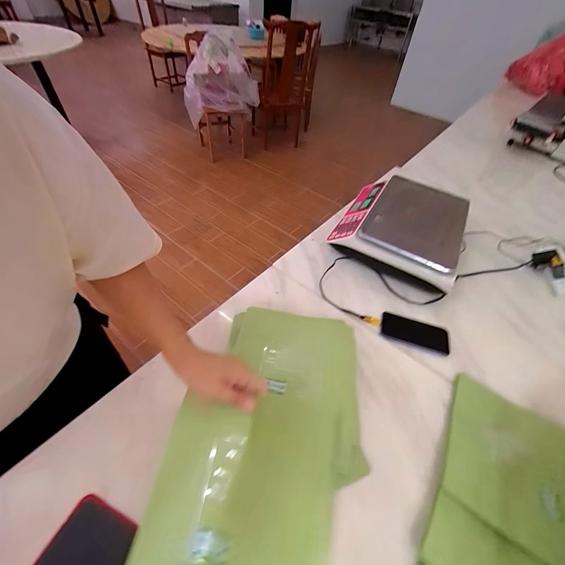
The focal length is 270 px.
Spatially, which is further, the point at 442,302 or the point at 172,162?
the point at 172,162

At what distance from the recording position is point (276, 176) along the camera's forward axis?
234.0cm

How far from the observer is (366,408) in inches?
19.73

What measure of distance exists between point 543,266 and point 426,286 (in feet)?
1.249

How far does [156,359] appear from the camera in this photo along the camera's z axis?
1.669 feet

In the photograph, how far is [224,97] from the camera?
185.4 centimetres

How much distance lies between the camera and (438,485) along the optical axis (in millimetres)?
411

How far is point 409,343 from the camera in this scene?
582 millimetres

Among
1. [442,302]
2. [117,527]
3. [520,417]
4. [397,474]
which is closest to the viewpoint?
[117,527]

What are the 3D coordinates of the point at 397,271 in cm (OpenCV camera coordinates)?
(28.3, -2.6, 67.4)

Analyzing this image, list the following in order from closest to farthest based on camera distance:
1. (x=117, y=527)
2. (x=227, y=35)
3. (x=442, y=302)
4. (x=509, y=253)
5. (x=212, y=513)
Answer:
(x=212, y=513), (x=117, y=527), (x=442, y=302), (x=509, y=253), (x=227, y=35)

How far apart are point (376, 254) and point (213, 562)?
60.3 centimetres

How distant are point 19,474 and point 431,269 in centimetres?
80.9

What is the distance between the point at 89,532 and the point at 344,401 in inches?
15.60

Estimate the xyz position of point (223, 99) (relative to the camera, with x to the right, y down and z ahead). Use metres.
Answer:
(-0.397, -1.242, 1.850)

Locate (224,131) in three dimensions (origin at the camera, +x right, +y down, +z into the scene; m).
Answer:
(-0.494, -1.289, 2.329)

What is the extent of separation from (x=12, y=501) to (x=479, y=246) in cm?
116.1

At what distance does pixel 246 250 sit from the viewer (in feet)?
5.746

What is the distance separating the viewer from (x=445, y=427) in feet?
1.556

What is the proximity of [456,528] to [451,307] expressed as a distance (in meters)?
0.424

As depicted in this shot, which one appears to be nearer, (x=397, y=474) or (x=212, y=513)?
(x=212, y=513)

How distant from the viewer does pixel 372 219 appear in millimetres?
797
